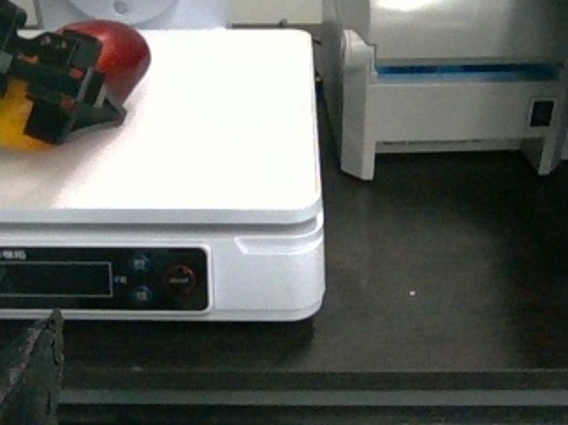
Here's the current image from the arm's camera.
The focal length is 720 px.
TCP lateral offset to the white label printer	10 centimetres to the right.
